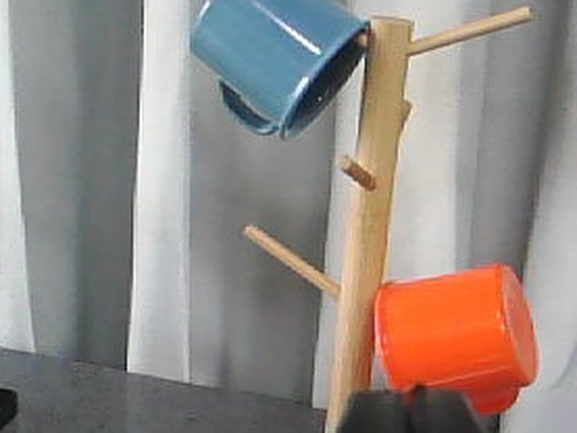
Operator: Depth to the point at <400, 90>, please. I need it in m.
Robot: 0.522 m
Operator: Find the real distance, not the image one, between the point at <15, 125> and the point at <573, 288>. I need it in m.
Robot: 0.380 m
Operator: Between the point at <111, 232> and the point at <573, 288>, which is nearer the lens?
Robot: the point at <573, 288>
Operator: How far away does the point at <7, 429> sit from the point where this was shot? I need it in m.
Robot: 0.674 m
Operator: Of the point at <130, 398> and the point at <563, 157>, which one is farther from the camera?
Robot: the point at <130, 398>
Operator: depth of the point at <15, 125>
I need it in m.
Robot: 0.705 m
